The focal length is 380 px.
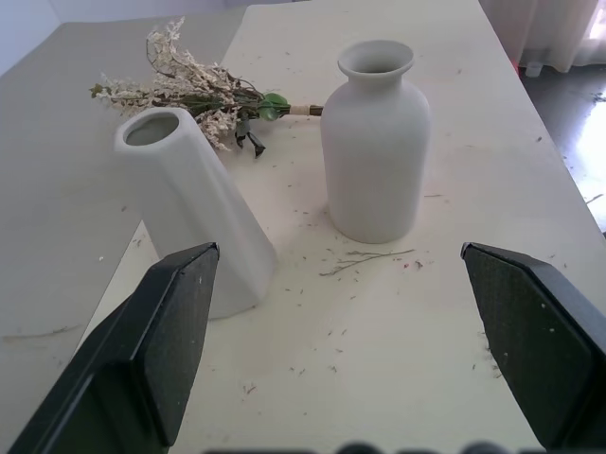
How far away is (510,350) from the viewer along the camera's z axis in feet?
0.266

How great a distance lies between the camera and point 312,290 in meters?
0.286

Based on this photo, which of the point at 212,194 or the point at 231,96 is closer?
the point at 212,194

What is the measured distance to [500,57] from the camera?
0.481 metres

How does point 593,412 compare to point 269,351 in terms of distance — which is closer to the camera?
point 593,412

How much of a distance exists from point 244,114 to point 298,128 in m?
0.066

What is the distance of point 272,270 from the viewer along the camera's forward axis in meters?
0.296

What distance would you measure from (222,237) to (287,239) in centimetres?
9.6

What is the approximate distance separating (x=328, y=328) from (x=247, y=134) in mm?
225

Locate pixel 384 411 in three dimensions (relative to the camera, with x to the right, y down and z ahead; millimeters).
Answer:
(50, 112, 225)

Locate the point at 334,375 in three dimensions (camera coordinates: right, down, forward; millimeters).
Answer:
(21, 96, 243)

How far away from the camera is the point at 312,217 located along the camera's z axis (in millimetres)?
335

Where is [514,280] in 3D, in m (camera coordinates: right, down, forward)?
(0.045, 0.011, 0.078)

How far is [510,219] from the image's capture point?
30.4 centimetres

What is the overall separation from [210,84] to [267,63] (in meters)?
0.195

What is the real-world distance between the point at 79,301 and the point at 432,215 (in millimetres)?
305

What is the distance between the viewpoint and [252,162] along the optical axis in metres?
0.395

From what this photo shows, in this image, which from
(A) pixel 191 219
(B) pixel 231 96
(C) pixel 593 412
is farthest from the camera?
(B) pixel 231 96

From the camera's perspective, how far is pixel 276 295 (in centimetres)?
28.8

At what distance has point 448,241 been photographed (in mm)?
298

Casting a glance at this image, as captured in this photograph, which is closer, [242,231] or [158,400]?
[158,400]

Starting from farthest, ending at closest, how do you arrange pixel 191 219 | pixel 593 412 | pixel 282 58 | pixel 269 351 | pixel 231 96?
1. pixel 282 58
2. pixel 231 96
3. pixel 269 351
4. pixel 191 219
5. pixel 593 412

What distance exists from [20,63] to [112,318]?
83.1 centimetres
